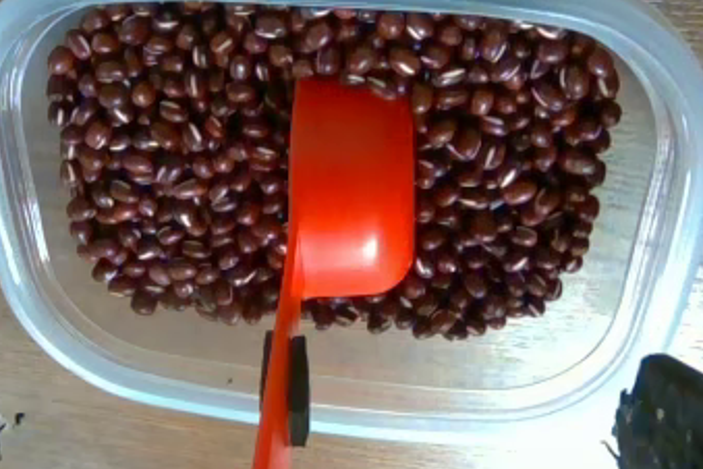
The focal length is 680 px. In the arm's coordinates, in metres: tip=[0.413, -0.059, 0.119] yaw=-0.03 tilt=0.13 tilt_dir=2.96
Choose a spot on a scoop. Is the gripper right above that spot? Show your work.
Scoop: at (351, 127)
Going straight down, the gripper lands at: (348, 185)
Gap right in the picture ≈ 0.000 m
Gap up in the picture ≈ 0.011 m
Picture right, in the arm's axes = (cos(yaw), sin(yaw)) = (cos(-0.03), sin(-0.03)) = (1.000, -0.030)
Picture up, in the arm's axes = (-sin(yaw), cos(yaw)) = (0.030, 1.000)
Move = gap right × picture right + gap up × picture up = 0.000 × (1.000, -0.030) + 0.011 × (0.030, 1.000) = (0.000, 0.011) m
New position = tip + move = (0.413, -0.059) + (0.000, 0.011) = (0.413, -0.048) m
Length of the move = √(0.000² + 0.011²) = 0.011 m
Lined up (within 0.02 m)? 0.011 < 0.02, so yes
